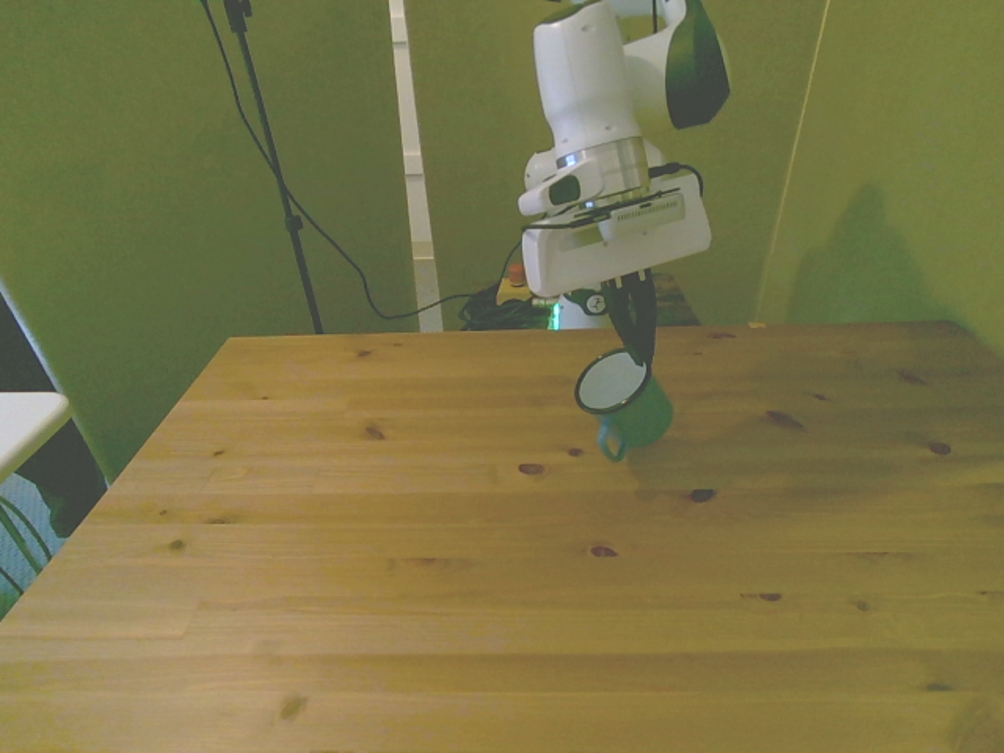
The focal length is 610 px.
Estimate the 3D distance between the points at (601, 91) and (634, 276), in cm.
17.6
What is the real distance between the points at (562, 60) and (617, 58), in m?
0.051
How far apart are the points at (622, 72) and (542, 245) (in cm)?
16.9
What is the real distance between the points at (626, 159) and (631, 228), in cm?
7.0
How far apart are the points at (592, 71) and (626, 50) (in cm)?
9.8
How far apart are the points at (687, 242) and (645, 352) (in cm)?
11.9
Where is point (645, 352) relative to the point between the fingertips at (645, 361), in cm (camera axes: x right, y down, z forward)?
-0.3, -0.9, -1.4
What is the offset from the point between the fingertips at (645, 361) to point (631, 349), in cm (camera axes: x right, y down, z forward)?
-1.5, -1.3, -0.1
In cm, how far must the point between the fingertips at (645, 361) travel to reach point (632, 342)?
2.9
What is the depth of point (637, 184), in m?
0.573
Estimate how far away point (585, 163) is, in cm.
56.4
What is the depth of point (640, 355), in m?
0.637
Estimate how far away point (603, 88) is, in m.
0.545
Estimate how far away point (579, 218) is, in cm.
57.6
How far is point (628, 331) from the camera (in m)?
0.635
